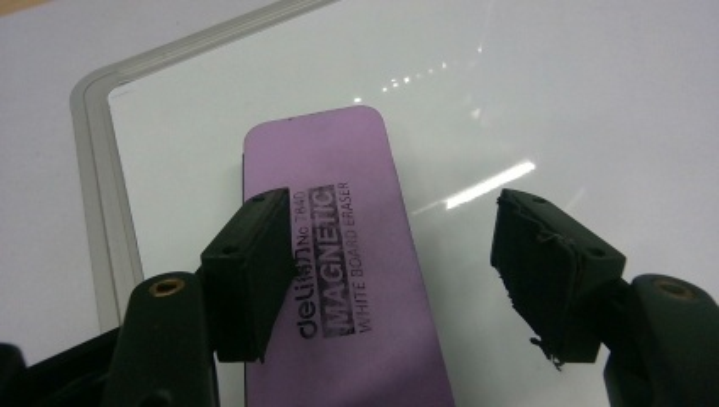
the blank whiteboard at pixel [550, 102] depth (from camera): 163mm
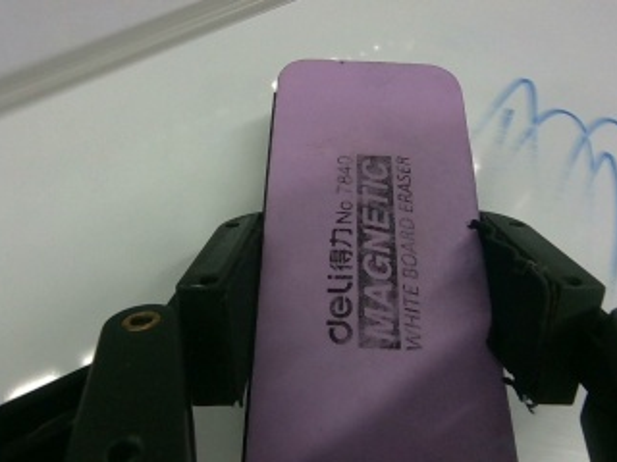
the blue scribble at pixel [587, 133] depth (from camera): 138mm
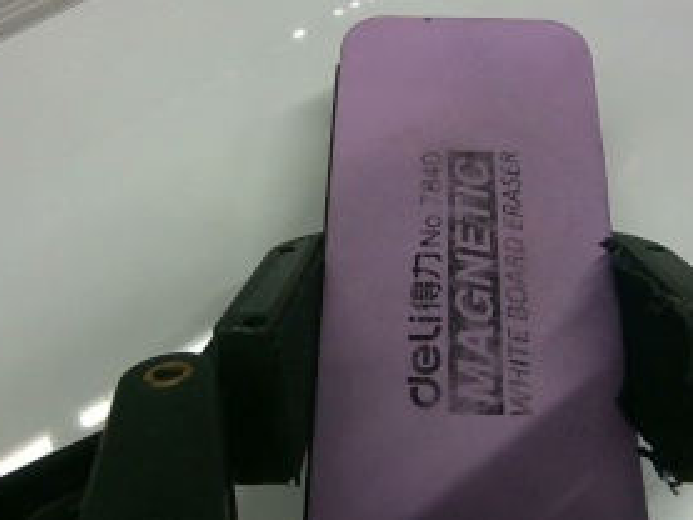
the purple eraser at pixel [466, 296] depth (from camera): 83mm
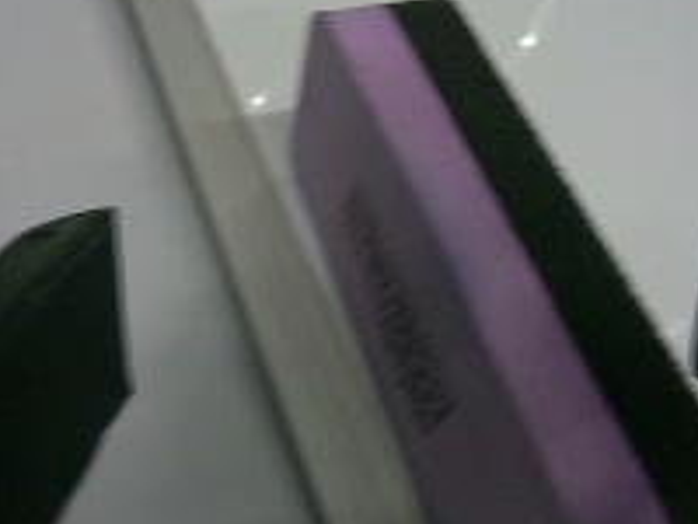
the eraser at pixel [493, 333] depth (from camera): 112mm
